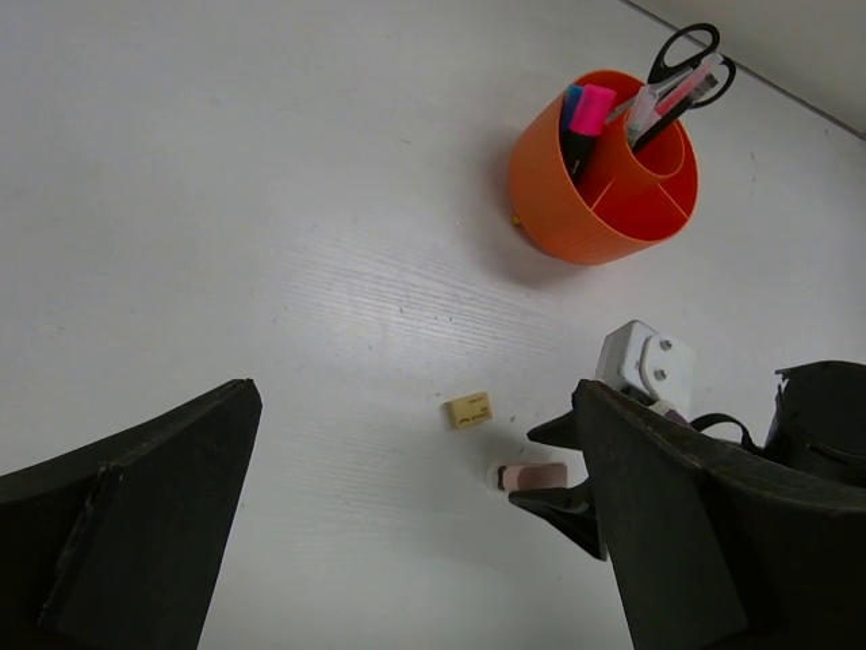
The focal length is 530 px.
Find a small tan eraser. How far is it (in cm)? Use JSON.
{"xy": [470, 409], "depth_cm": 41.7}
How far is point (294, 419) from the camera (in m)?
0.37
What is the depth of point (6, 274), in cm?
32.0
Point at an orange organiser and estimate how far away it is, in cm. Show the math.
Position in the image: (632, 202)
Edge pixels: (509, 166), (695, 207)
Size in the image = √((695 − 509)² + (207 − 166)²) = 190 px
Real size ≈ 16.1 cm
Distance from the camera = focal length × real size / size in the image = 530 × 16.1 / 190 = 44.9 cm
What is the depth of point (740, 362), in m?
0.57
